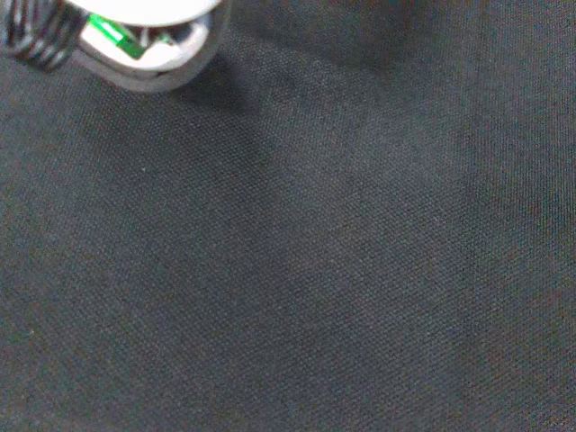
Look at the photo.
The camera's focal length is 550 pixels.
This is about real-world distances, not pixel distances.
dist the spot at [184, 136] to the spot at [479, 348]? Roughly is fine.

3 inches

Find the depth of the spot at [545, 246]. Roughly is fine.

5 inches

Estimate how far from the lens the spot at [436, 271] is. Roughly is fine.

5 inches

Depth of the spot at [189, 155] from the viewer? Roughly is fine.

5 inches

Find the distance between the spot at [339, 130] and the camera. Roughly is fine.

5 inches

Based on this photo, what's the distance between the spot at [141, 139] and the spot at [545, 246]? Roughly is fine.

4 inches

